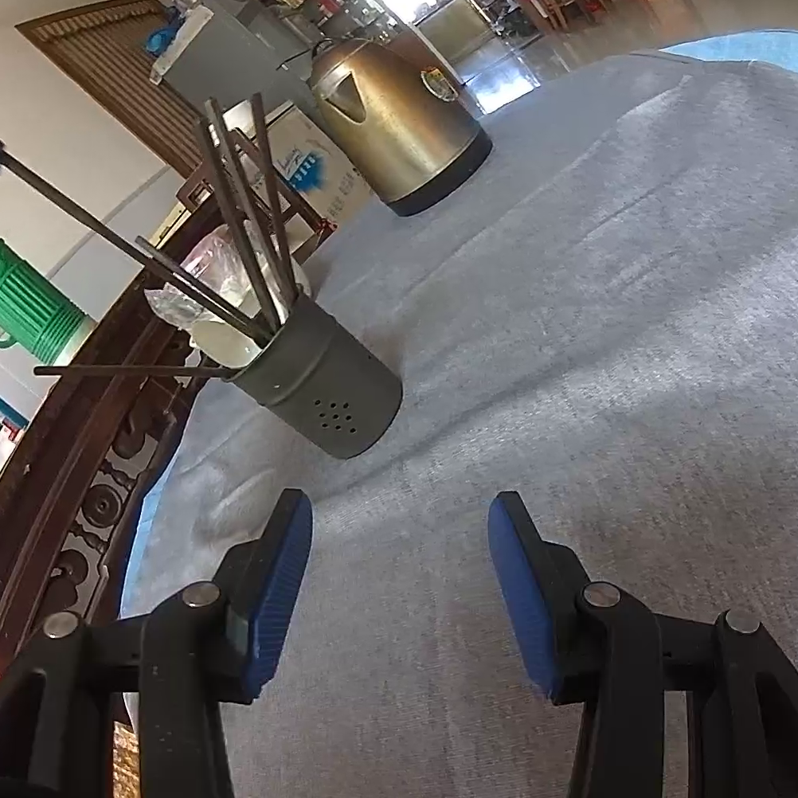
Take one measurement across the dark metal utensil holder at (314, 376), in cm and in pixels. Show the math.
Actual span ≈ 6.9 cm
Edge pixels: (290, 424), (359, 342)
Span in pixels = √((359 − 290)² + (424 − 342)²) = 107 px
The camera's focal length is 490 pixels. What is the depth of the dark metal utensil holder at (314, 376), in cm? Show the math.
Distance = focal length × actual span / span in pixels = 490 × 6.9 / 107 = 31.6 cm
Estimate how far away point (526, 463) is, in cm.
22.6
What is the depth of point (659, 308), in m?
0.221
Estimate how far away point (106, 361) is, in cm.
63.3
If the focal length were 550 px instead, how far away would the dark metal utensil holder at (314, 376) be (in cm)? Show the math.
Distance = focal length × actual span / span in pixels = 550 × 6.9 / 107 = 35.5 cm
